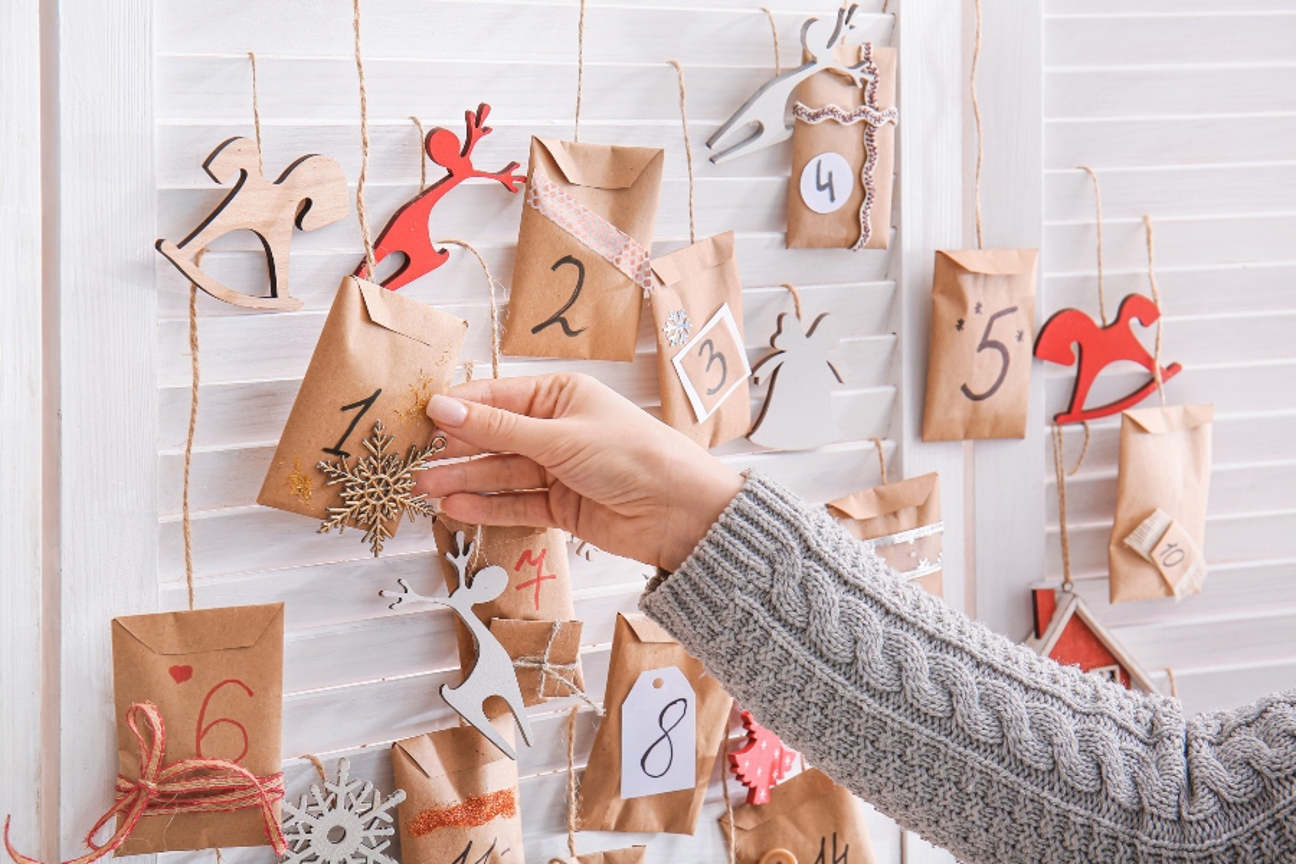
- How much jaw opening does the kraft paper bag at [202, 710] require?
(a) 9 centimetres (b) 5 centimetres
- a
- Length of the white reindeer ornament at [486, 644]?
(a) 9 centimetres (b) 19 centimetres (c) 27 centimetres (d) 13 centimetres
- d
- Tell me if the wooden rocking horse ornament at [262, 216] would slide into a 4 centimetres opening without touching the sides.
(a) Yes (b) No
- b
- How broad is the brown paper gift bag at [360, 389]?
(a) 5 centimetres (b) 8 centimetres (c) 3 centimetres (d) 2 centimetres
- b
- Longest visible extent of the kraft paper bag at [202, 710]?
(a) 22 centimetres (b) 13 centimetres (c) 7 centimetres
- b
